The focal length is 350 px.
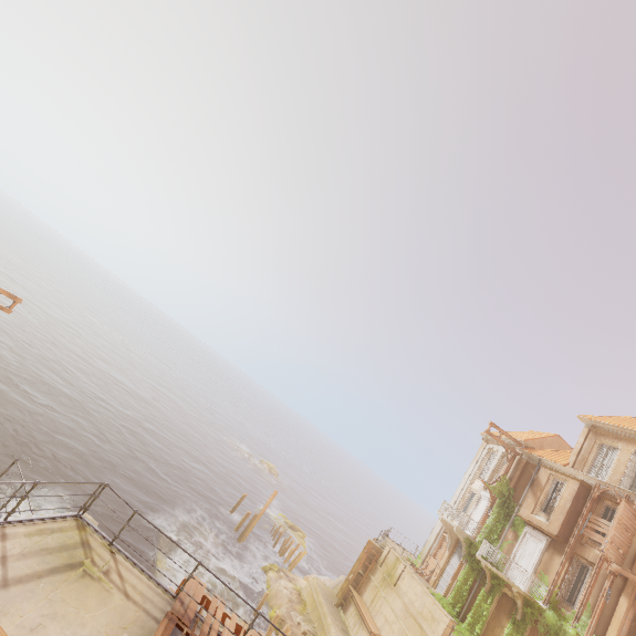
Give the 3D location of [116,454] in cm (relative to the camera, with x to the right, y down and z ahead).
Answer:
(-1926, 1293, 3360)

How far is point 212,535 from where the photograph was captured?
31.4 meters

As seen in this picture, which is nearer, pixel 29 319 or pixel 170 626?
pixel 170 626

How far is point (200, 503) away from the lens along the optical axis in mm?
36768

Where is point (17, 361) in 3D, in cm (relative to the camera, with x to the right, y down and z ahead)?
(-3177, 452, 3661)

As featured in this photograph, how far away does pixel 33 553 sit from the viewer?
7576 mm

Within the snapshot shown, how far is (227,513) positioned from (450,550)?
23193 millimetres

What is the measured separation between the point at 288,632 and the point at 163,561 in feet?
28.5

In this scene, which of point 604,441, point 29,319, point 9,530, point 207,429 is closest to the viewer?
point 9,530

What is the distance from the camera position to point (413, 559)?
34059 millimetres

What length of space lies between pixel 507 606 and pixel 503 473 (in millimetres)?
8258

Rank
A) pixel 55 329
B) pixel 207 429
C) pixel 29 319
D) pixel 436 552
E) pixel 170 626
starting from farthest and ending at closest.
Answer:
pixel 207 429
pixel 55 329
pixel 29 319
pixel 436 552
pixel 170 626

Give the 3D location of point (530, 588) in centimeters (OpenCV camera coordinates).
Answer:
(1317, 1685, 2287)

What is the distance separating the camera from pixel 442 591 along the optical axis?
2706 centimetres

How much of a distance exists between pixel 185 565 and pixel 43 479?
36.1 feet

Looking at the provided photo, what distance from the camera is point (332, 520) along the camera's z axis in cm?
7344

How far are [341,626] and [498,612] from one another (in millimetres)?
10180

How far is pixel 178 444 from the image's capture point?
4904cm

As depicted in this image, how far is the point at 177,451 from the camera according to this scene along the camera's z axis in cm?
4591

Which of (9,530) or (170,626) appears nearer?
(9,530)

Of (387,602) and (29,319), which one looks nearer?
(387,602)

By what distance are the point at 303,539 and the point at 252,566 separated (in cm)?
1362

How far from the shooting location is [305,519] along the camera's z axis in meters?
59.9
